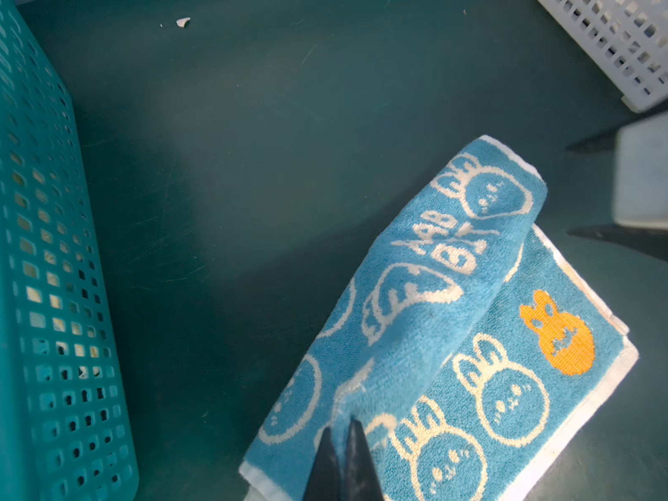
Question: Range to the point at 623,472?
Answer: It's roughly 17.4cm from the lens.

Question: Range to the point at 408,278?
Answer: It's roughly 15.8cm from the lens.

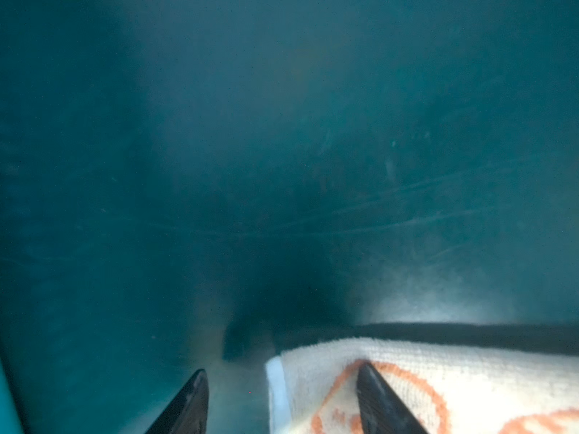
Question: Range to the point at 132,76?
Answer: It's roughly 9.6cm from the lens.

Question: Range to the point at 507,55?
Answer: It's roughly 8.2cm from the lens.

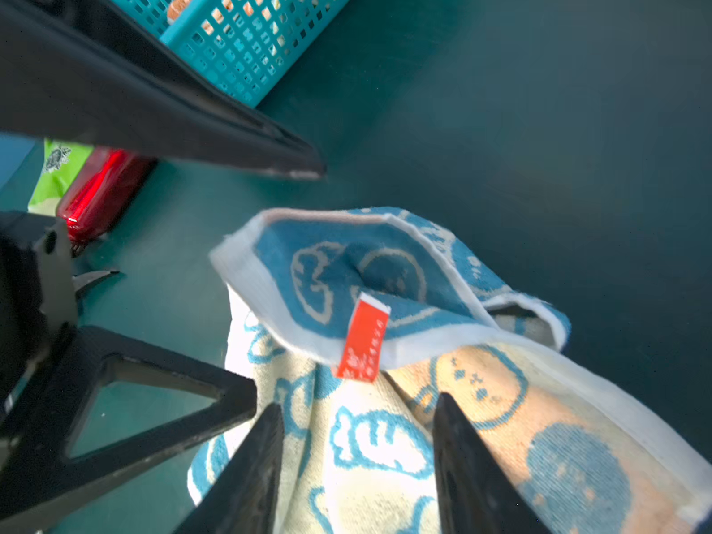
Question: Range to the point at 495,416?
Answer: It's roughly 16.5cm from the lens.

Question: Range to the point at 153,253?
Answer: It's roughly 29.6cm from the lens.

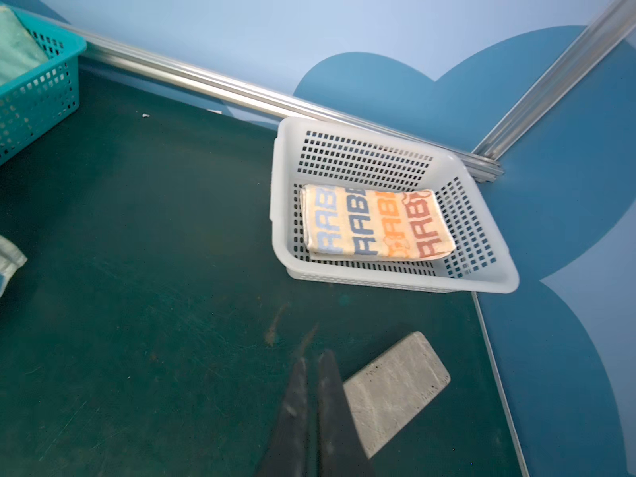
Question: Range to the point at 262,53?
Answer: It's roughly 44.6cm from the lens.

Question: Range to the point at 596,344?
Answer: It's roughly 37.6cm from the lens.

